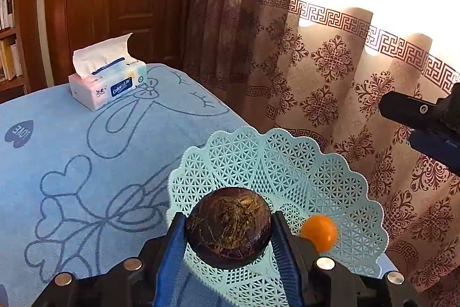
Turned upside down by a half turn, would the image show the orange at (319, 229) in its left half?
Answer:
yes
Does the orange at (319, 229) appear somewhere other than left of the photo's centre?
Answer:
yes
